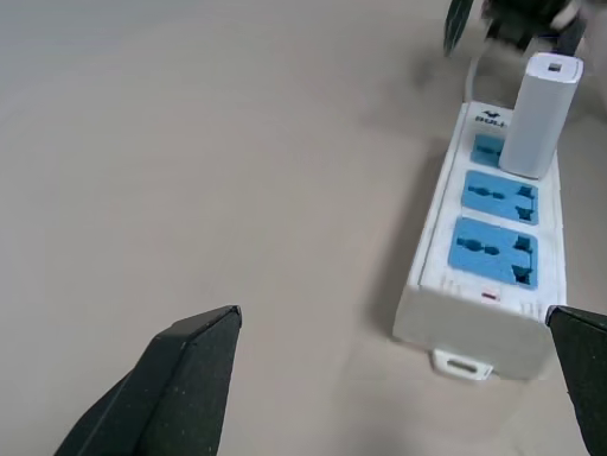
- I'd like the real length of the white charger at <553, 76>, please.
- 55 mm.
- Looking at the picture, what's the actual width of the white charger at <553, 76>?
- 22 mm.
- Report the depth value at the white charger at <553, 76>.
- 196 mm.
